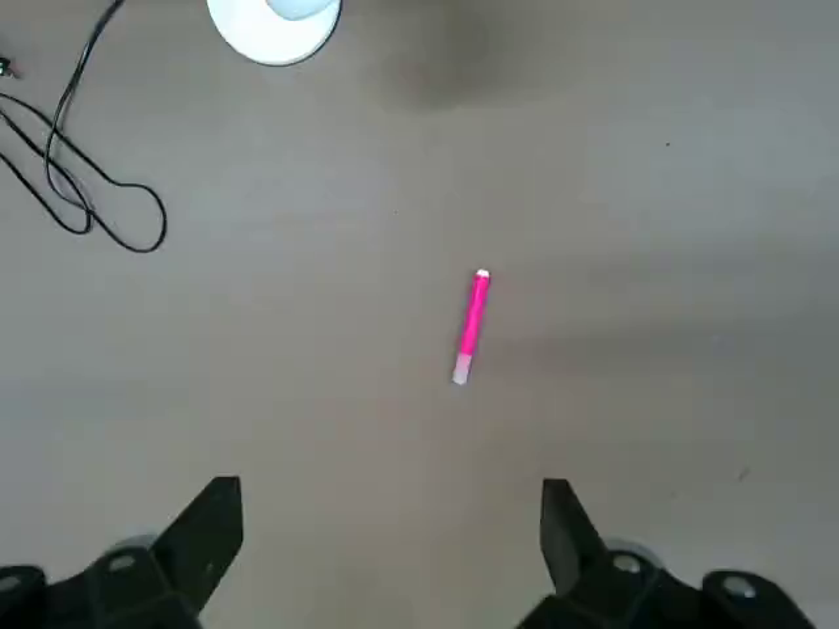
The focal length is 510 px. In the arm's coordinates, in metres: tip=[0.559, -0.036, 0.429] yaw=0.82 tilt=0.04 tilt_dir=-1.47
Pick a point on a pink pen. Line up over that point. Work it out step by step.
Pink pen: pixel (481, 278)
Going straight down, the gripper lands at: (430, 307)
Error right in the image ≈ 0.056 m
Error up in the image ≈ 0.033 m
Image right, in the arm's axes = (cos(yaw), sin(yaw)) = (cos(0.82), sin(0.82)) = (0.682, 0.731)
Image up, in the arm's axes = (-sin(yaw), cos(yaw)) = (-0.731, 0.682)
Move = error right * image right + error up * image up = 0.056 * (0.682, 0.731) + 0.033 * (-0.731, 0.682) = (0.014, 0.063) m
Target = tip + move = (0.559, -0.036) + (0.014, 0.063) = (0.573, 0.027) m
Distance to move = sqrt(0.014^2 + 0.063^2) = 0.065 m
Already lined up (within 0.02 m)? 0.065 >= 0.02, so no
